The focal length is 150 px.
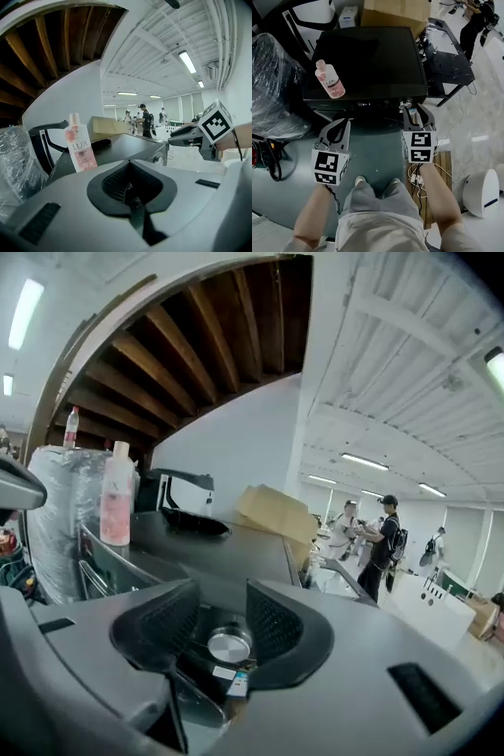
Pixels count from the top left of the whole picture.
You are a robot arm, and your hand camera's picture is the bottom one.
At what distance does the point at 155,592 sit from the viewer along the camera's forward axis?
0.231 feet

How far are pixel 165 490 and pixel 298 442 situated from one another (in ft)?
5.415

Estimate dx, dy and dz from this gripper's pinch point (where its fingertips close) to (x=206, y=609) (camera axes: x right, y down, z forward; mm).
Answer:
(-35, 100, 76)

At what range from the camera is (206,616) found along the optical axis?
0.180 meters

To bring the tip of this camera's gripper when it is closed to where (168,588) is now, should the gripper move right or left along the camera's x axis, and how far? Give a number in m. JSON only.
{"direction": "left", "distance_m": 0.027}

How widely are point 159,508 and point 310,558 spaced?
125.1 centimetres

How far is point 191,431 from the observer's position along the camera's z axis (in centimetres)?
154.2

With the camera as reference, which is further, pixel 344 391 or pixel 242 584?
pixel 344 391

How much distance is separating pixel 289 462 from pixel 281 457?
0.105 metres

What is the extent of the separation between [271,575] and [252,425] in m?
1.574

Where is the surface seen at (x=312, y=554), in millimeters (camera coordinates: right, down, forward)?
(427, 349, 996)

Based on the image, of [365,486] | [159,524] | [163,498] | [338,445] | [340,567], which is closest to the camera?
[159,524]

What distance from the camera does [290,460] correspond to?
1.571 m

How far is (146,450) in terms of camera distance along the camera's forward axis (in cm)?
157.9

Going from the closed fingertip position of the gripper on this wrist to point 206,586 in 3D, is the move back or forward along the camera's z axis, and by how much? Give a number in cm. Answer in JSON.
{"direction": "forward", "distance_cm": 11.9}

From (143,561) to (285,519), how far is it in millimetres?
883

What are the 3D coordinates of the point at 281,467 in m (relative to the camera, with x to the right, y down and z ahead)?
(0.316, -0.383, 1.584)

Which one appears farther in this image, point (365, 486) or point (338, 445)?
point (365, 486)

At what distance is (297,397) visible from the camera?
1478 millimetres

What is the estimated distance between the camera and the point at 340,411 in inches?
76.34

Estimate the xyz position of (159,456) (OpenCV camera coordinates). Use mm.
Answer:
(-1170, -621, 1617)

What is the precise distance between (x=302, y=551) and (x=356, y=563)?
4.217 m

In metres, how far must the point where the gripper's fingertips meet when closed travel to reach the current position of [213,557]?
0.251

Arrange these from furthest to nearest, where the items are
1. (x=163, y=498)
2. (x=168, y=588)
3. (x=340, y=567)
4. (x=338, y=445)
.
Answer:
1. (x=338, y=445)
2. (x=340, y=567)
3. (x=163, y=498)
4. (x=168, y=588)

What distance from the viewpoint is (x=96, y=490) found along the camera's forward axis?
0.460 meters

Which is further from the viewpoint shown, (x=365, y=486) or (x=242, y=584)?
(x=365, y=486)

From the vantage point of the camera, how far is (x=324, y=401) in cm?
188.3
